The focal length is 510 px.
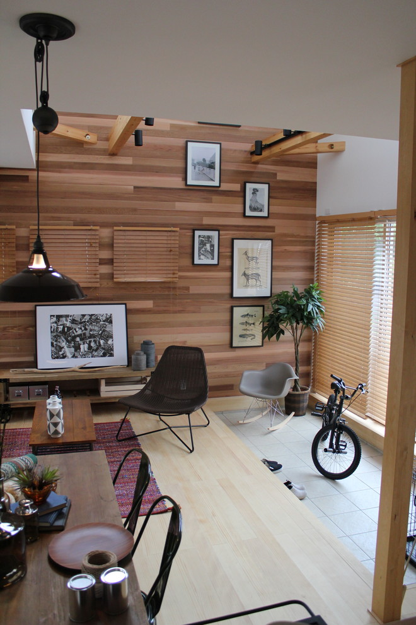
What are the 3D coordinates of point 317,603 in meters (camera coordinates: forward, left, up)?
(2.78, -0.59, -1.57)

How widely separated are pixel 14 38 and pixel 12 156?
2835 millimetres

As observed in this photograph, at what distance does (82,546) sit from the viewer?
193cm

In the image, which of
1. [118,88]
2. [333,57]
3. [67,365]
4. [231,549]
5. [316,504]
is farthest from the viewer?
[67,365]

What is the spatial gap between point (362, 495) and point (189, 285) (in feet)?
9.87

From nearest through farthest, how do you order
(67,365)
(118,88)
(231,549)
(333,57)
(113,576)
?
1. (113,576)
2. (333,57)
3. (118,88)
4. (231,549)
5. (67,365)

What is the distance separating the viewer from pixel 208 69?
2350 mm

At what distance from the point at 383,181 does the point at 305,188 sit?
138 centimetres

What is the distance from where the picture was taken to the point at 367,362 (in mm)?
5477

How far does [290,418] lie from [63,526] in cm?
419

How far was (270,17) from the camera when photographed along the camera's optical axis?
181 centimetres

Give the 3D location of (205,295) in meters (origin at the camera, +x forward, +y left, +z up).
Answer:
(6.19, 0.03, 0.21)

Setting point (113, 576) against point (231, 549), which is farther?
point (231, 549)

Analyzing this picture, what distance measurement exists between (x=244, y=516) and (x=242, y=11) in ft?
10.3

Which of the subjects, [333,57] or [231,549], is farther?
[231,549]

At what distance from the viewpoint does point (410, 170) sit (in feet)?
7.76

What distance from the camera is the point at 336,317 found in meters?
6.08

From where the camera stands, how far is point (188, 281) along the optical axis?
6109mm

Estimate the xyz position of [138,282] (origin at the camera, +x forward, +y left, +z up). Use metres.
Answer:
(5.91, 0.79, 0.34)

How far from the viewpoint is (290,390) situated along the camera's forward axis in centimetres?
629

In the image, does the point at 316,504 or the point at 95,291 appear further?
the point at 95,291

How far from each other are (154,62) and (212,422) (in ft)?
13.6

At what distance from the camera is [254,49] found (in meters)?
2.10
